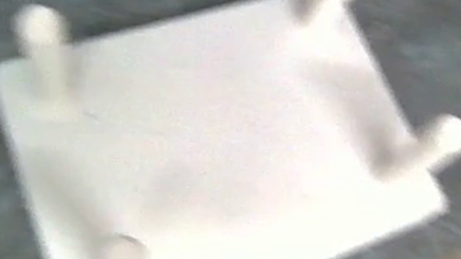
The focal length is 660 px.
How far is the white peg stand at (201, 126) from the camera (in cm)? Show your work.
Actual size ≈ 16.0 cm
Edges: (25, 193), (375, 60)
Apparent size = √((375 − 25)² + (193 − 60)²) = 374 px
Depth = focal length × actual size ÷ apparent size = 660 × 16.0 ÷ 374 = 28.2 cm
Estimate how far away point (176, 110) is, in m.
0.273
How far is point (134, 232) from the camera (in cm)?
24.7
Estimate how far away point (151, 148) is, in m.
0.263
